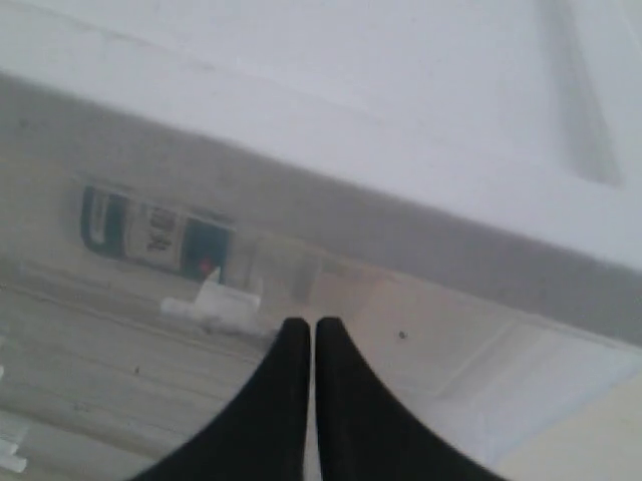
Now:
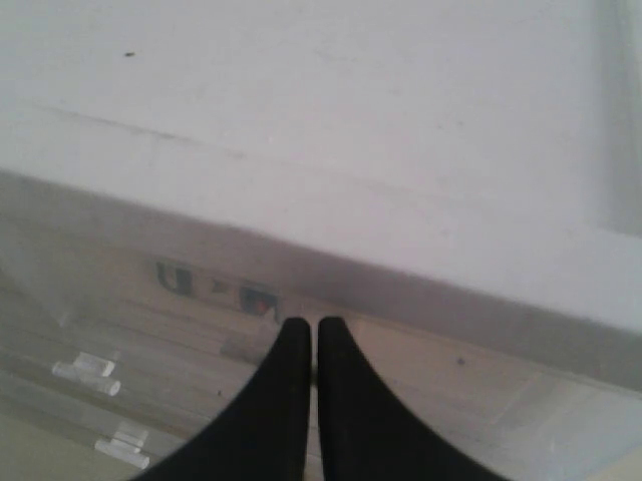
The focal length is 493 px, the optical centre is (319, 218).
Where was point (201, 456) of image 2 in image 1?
on the gripper
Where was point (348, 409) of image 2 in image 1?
on the gripper
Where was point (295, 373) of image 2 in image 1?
on the gripper
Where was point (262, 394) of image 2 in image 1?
on the gripper
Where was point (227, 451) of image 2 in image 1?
on the gripper
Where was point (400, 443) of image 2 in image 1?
on the gripper
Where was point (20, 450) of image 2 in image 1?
out of view
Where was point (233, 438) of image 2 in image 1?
on the gripper
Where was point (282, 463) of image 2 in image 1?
on the gripper
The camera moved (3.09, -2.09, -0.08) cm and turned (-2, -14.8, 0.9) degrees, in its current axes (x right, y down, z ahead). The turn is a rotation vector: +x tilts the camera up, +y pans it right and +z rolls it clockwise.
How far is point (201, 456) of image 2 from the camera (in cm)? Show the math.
Match in image 1: it moves with the camera, so can't triangulate
Estimated depth ~ 6.3 cm
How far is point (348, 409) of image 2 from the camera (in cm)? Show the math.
Match in image 1: it moves with the camera, so can't triangulate
Estimated depth ~ 7.7 cm
